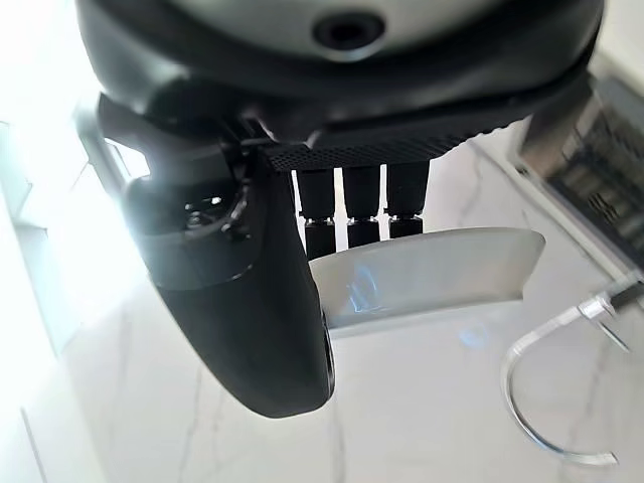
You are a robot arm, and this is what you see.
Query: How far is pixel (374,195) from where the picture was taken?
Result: about 14.2 cm
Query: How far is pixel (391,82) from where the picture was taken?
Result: about 4.7 cm
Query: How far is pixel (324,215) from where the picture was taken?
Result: about 14.8 cm
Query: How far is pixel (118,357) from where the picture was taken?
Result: about 101.0 cm
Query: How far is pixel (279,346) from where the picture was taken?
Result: about 7.2 cm
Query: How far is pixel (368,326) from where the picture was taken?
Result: about 12.6 cm
